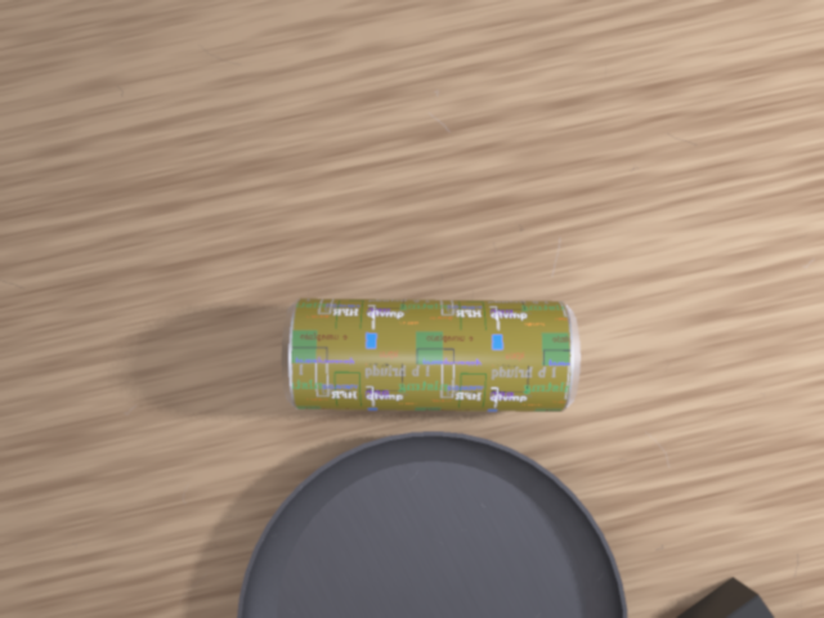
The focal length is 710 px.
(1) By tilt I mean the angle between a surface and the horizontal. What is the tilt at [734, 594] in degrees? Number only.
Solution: 90
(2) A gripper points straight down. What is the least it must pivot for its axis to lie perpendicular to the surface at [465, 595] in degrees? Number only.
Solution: 0
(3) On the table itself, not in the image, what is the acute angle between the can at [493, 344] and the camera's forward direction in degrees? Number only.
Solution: 89
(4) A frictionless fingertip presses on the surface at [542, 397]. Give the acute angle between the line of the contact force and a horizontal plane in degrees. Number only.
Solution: 44
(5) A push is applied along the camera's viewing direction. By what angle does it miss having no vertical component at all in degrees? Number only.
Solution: 86
